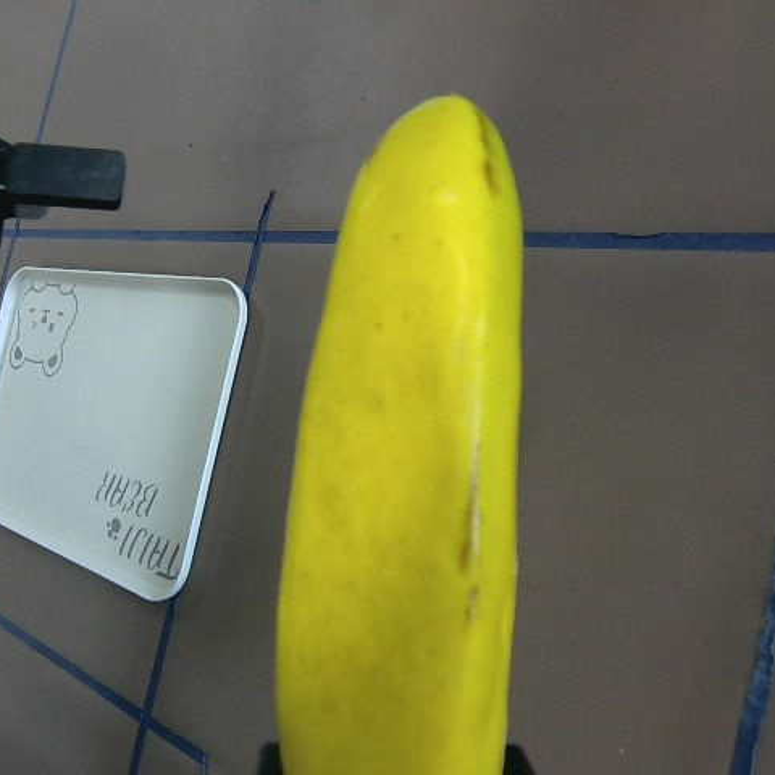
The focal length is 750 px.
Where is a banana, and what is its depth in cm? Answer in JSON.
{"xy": [397, 561], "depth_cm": 11.7}
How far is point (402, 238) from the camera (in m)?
0.13
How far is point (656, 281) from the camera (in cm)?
41.3
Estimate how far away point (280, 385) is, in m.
0.57
